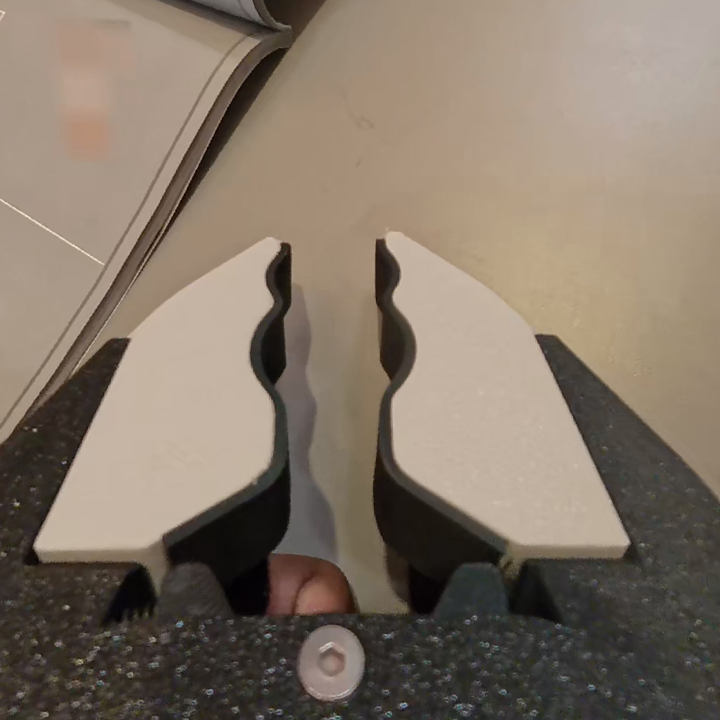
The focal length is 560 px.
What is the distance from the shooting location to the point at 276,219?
16.4 cm

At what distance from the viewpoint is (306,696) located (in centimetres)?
5.2

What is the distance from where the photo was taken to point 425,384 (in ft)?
0.284

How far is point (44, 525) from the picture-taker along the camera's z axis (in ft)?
0.220

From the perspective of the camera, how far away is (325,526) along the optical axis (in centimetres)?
14.6

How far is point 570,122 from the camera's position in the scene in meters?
0.151

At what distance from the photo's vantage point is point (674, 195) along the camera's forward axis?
14.3 cm

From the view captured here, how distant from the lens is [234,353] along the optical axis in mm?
91

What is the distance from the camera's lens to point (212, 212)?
16.9cm

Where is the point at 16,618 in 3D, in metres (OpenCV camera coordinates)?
(-0.035, 0.025, 0.060)
